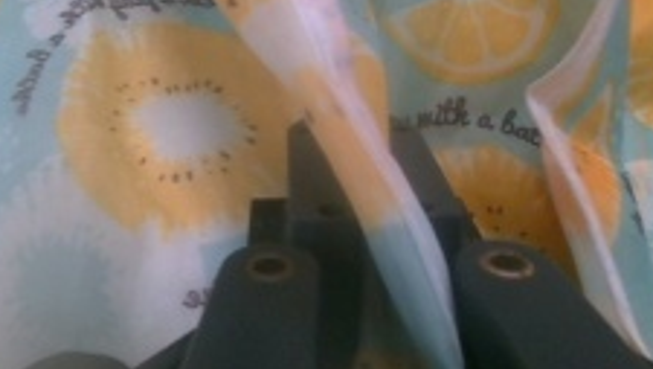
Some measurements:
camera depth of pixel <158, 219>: 11.3 centimetres
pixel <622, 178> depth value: 12.0 centimetres
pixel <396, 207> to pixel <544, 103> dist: 4.8 centimetres
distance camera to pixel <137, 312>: 10.6 centimetres
